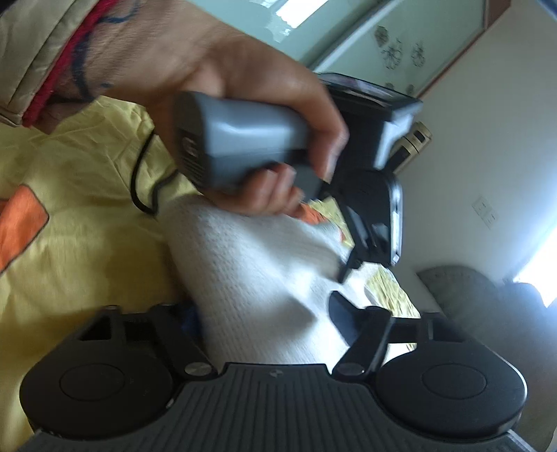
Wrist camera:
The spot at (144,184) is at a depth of 19 cm.
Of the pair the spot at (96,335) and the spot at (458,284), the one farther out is the spot at (458,284).
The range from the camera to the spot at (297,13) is 54 cm.
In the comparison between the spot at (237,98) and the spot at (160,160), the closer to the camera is the spot at (237,98).
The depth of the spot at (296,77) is 11 cm.
